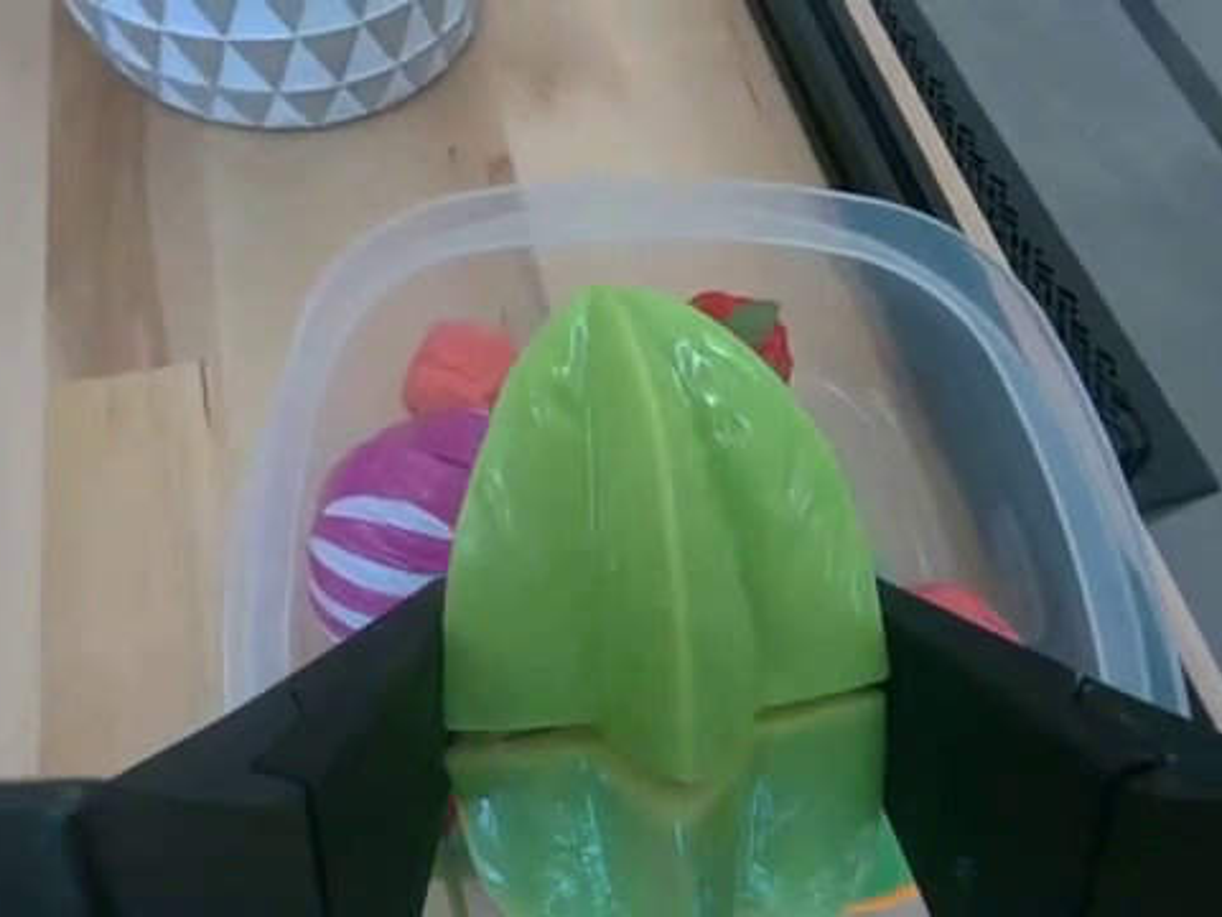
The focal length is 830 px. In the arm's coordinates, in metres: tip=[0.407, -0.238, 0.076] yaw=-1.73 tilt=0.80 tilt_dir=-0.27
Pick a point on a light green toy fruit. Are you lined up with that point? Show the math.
Light green toy fruit: pixel (663, 615)
Where the gripper would land, going straight down: (653, 605)
Error right in the image ≈ -0.005 m
Error up in the image ≈ -0.008 m
Image right, in the arm's axes = (cos(yaw), sin(yaw)) = (cos(-1.73), sin(-1.73)) = (-0.159, -0.987)
Image up, in the arm's axes = (-sin(yaw), cos(yaw)) = (0.987, -0.159)
Move = error right · image right + error up · image up = -0.005 · (-0.159, -0.987) + (-0.008) · (0.987, -0.159) = (-0.007, 0.006) m
New position = tip + move = (0.407, -0.238) + (-0.007, 0.006) = (0.400, -0.232) m
Distance to move = √((-0.007)² + 0.006²) = 0.009 m
Lined up (within 0.02 m)? 0.009 < 0.02, so yes
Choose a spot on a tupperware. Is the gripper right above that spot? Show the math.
Tupperware: pixel (945, 406)
Where the gripper would land, going straight down: (653, 605)
Error right in the image ≈ 0.087 m
Error up in the image ≈ 0.069 m
Image right, in the arm's axes = (cos(yaw), sin(yaw)) = (cos(-1.73), sin(-1.73)) = (-0.159, -0.987)
Image up, in the arm's axes = (-sin(yaw), cos(yaw)) = (0.987, -0.159)
Move = error right · image right + error up · image up = 0.087 · (-0.159, -0.987) + 0.069 · (0.987, -0.159) = (0.054, -0.097) m
New position = tip + move = (0.407, -0.238) + (0.054, -0.097) = (0.461, -0.335) m
Distance to move = √(0.054² + (-0.097)²) = 0.111 m
Lined up (within 0.02 m)? 0.111 ≥ 0.02, so no
